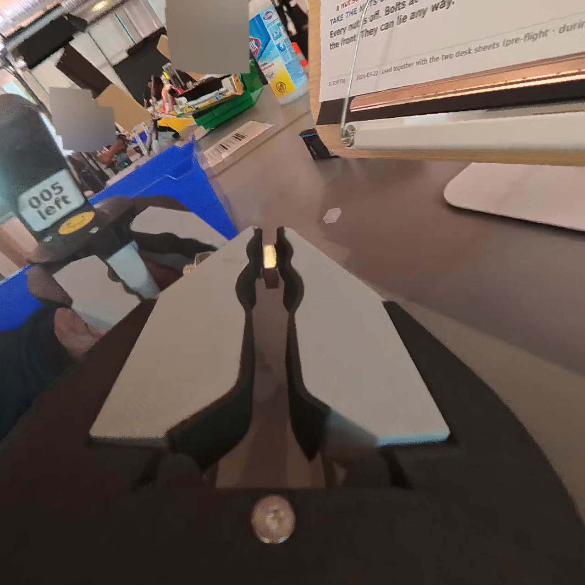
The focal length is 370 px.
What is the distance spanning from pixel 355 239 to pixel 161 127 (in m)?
1.482

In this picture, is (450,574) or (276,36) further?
(276,36)

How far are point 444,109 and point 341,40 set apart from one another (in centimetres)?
9.8

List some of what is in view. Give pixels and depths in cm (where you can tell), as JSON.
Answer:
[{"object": "blue bin", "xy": [173, 187]}, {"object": "silver bolt", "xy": [270, 261], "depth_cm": 13.0}]

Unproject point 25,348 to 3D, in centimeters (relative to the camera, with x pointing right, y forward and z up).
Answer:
(-23.6, 31.8, -4.7)

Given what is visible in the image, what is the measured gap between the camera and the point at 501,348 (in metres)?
0.178

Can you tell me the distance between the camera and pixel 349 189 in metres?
0.369

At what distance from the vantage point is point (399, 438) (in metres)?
0.068

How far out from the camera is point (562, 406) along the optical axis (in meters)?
0.150

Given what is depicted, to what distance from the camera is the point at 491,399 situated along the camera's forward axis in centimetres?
7.5

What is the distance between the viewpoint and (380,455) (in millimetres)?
66

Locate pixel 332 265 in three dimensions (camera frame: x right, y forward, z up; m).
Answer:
(0.012, 0.111, 0.009)

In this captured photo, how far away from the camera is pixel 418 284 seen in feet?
0.761

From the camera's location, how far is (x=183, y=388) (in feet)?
0.238

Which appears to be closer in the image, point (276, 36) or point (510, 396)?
point (510, 396)

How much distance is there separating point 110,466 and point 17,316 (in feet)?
1.367

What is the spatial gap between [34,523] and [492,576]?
61 mm

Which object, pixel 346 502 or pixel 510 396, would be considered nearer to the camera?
pixel 346 502
